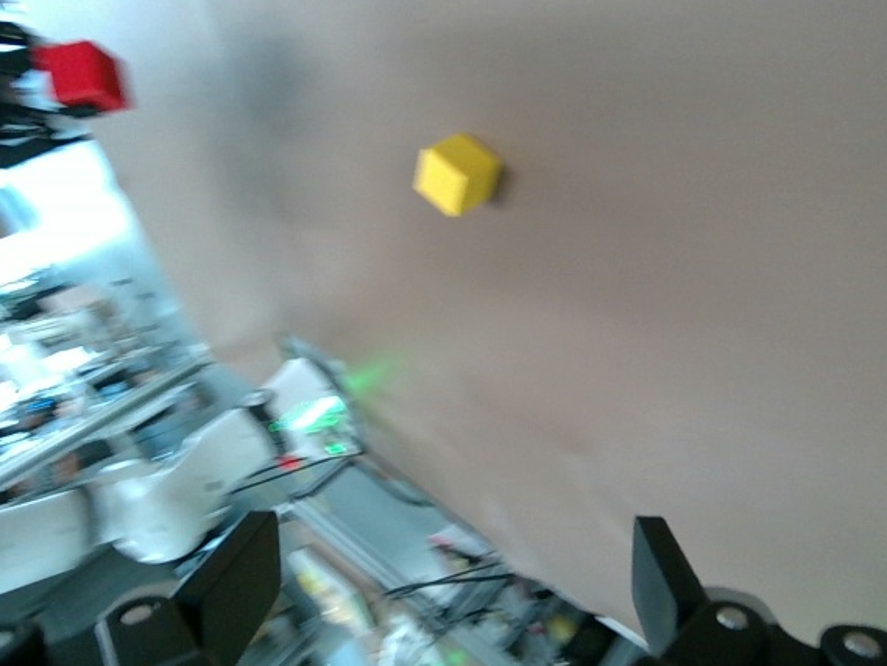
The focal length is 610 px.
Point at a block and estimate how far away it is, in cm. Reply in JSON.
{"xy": [459, 170], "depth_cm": 53.4}
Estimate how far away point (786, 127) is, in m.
0.380
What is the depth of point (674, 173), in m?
0.447
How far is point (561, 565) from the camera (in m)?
0.869
